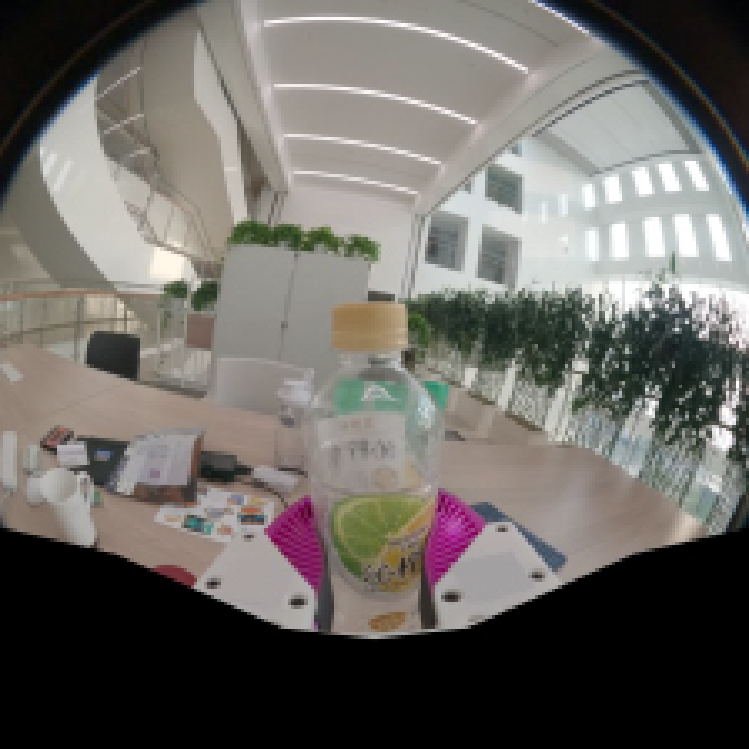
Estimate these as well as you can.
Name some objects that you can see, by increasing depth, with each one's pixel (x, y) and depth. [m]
- sticker sheet: [219, 513]; 0.421 m
- black power adapter: [219, 466]; 0.522 m
- dark blue notebook: [489, 513]; 0.563 m
- white chair: [242, 382]; 1.035 m
- green potted plant: [175, 289]; 2.693 m
- green potted plant: [245, 232]; 2.707 m
- white cabinet: [272, 302]; 2.834 m
- green potted plant: [289, 235]; 2.863 m
- green potted plant: [202, 299]; 2.871 m
- green potted plant: [319, 239]; 2.915 m
- green potted plant: [356, 245]; 3.030 m

